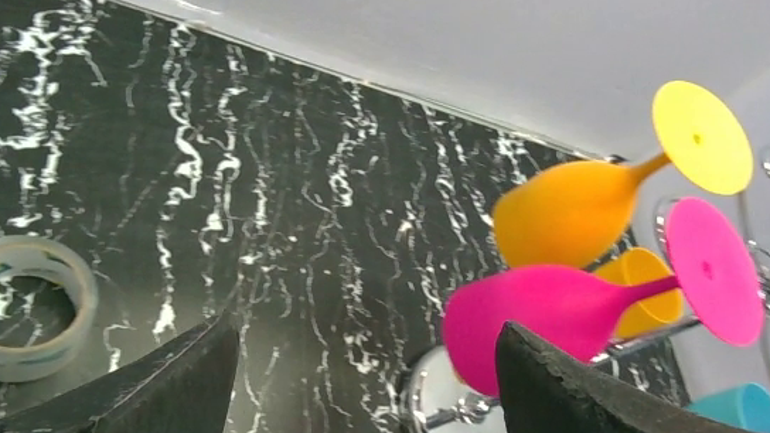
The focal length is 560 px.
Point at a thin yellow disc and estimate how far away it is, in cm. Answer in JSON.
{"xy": [699, 132], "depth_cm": 32.7}
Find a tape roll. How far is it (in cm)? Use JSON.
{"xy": [10, 255], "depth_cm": 39.8}
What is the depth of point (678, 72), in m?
0.814
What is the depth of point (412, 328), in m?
0.588
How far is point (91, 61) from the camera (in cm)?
54.1
